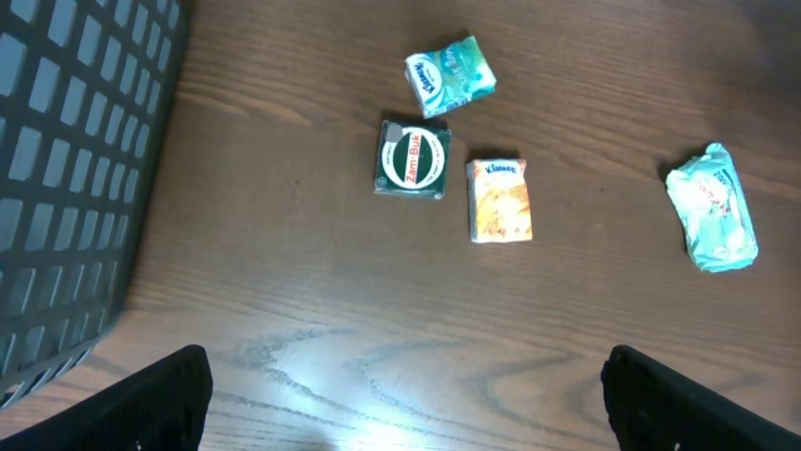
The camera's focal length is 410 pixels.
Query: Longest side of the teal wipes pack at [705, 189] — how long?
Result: Approx. 4.3 in.
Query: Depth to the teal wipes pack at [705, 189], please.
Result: Approx. 14.9 in.
